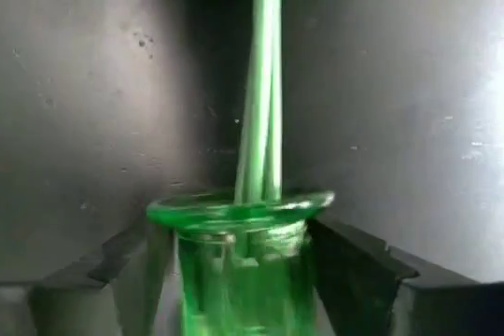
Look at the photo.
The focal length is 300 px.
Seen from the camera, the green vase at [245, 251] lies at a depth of 9 cm.
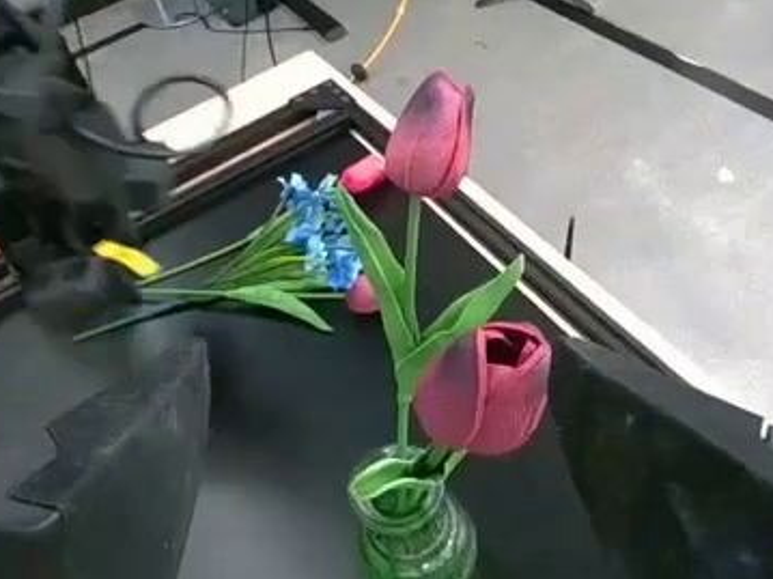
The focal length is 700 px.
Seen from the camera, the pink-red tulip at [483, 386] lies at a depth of 18 cm.
